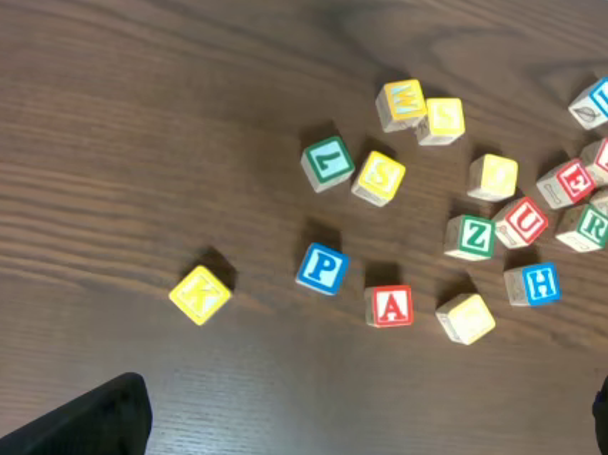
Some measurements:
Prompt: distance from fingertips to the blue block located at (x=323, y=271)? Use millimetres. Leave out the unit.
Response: 245

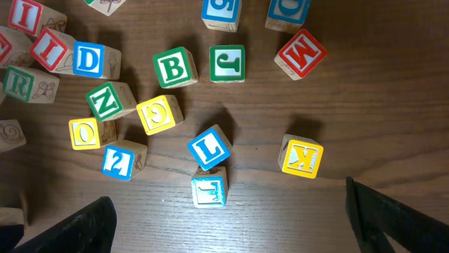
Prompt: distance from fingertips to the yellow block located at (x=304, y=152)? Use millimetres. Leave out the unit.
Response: 126

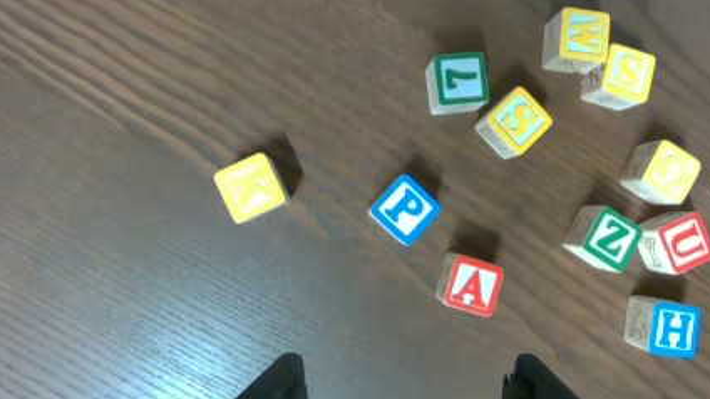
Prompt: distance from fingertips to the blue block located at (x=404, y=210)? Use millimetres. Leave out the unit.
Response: 214

